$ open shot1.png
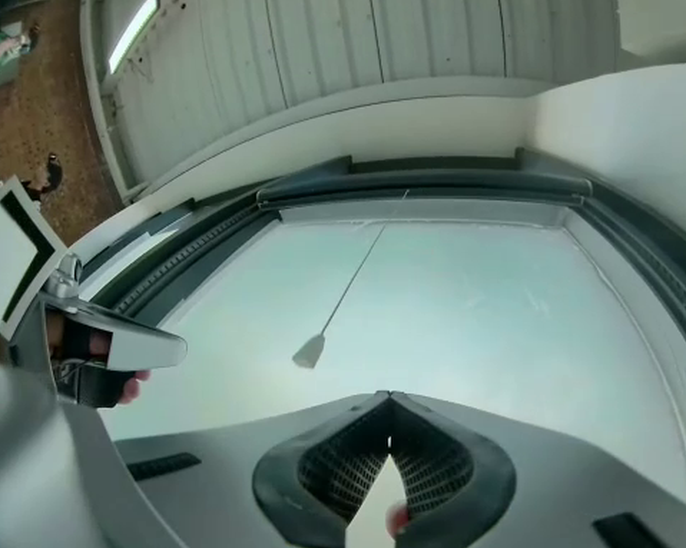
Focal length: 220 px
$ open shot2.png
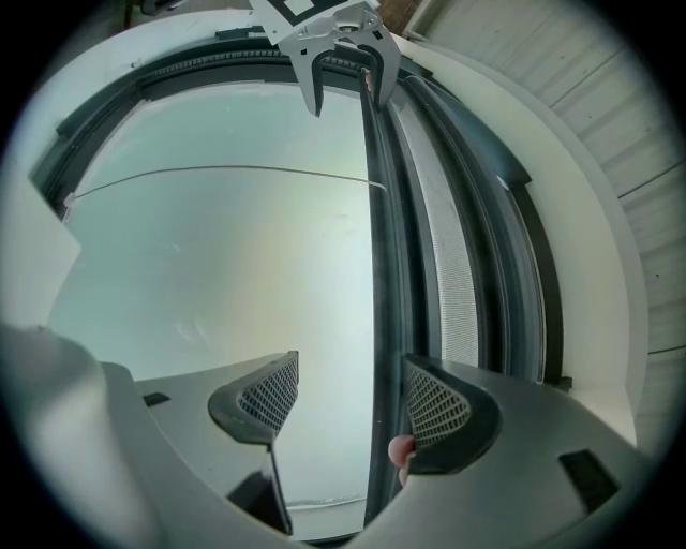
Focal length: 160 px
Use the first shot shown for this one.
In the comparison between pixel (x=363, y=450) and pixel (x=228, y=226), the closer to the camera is pixel (x=363, y=450).
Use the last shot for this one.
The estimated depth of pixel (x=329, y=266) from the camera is seventeen centimetres.
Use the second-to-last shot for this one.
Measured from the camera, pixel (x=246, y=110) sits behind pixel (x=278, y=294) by one hundred nineteen centimetres.
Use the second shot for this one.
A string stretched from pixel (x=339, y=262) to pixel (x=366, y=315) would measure six centimetres.
